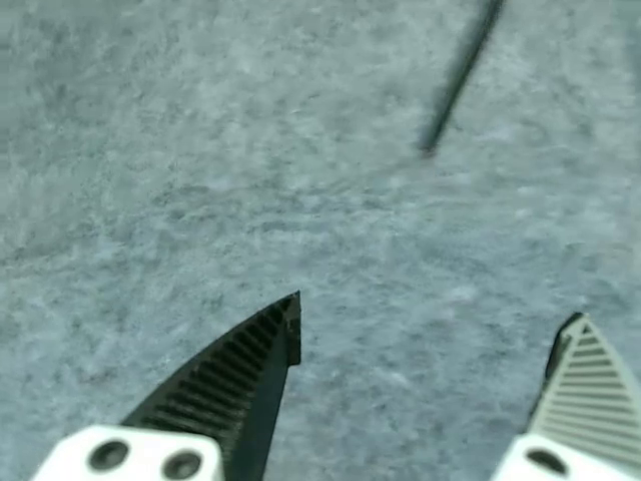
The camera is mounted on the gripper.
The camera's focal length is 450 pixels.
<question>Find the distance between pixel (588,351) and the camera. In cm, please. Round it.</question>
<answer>10</answer>
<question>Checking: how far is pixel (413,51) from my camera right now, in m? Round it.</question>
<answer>0.14</answer>
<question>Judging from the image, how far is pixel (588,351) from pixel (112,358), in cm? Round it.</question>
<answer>14</answer>
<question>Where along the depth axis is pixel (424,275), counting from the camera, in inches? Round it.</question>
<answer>5</answer>
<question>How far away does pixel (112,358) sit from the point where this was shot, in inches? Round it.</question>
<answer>6</answer>
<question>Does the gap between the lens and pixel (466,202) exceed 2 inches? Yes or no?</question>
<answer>yes</answer>
